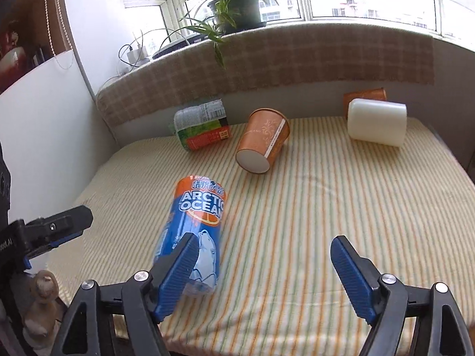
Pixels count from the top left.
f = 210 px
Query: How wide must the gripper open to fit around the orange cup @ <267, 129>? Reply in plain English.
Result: Edge to edge, the orange cup @ <267, 129> spans 5.9 centimeters.
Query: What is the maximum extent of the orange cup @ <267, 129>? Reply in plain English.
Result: Physically, the orange cup @ <267, 129> is about 10.4 centimeters in length.
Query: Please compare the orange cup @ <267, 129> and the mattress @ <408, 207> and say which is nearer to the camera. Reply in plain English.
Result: Of the mattress @ <408, 207> and the orange cup @ <267, 129>, the one nearer the lens is the mattress.
